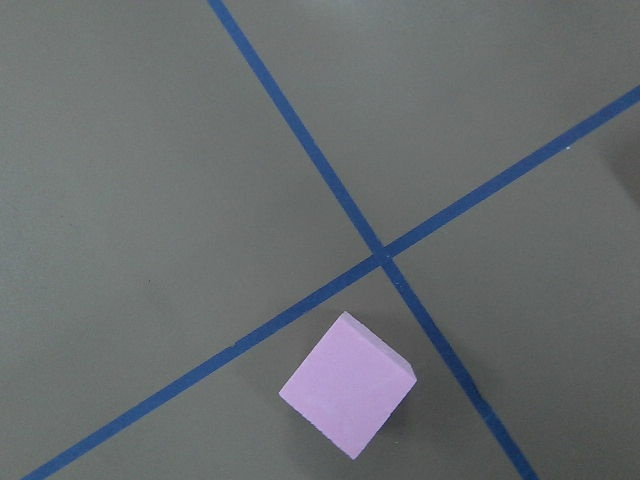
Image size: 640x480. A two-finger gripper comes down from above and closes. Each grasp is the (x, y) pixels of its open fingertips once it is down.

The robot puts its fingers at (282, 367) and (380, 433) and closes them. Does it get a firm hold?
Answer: Yes

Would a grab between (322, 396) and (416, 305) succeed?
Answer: No

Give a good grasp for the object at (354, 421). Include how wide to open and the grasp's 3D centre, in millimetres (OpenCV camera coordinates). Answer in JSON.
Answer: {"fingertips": [[301, 337], [397, 417]], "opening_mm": 83, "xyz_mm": [19, 91, 315]}

